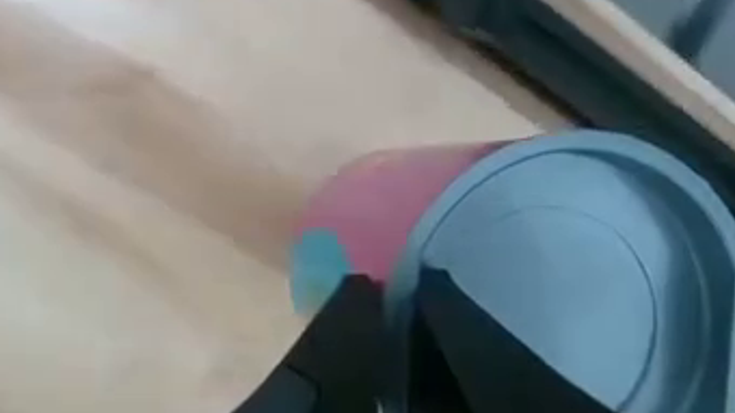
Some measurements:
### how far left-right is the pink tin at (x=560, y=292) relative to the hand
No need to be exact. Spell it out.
three centimetres right

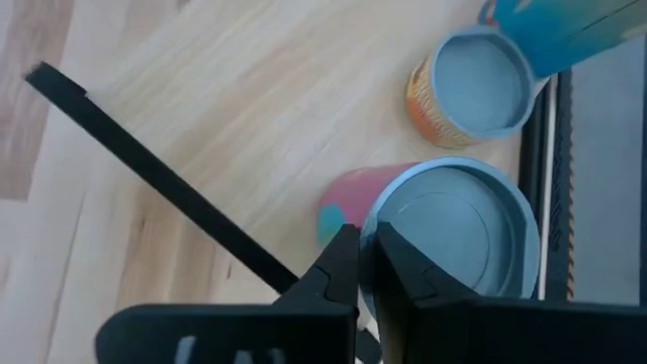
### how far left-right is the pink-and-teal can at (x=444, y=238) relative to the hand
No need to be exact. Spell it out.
three centimetres right

